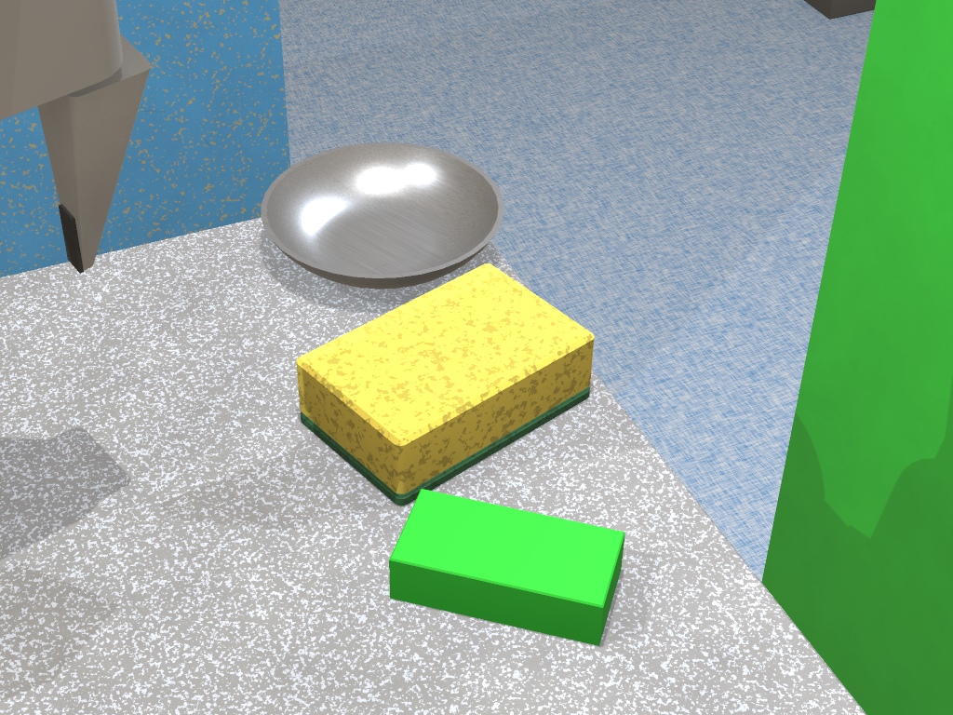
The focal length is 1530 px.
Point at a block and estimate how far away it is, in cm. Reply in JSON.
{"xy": [507, 566], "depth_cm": 59.7}
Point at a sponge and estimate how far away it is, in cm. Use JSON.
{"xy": [444, 381], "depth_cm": 66.0}
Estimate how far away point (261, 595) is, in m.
0.614
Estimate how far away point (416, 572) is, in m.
0.599
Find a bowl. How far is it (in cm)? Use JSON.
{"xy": [382, 213], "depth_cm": 81.8}
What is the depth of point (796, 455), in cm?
115.9
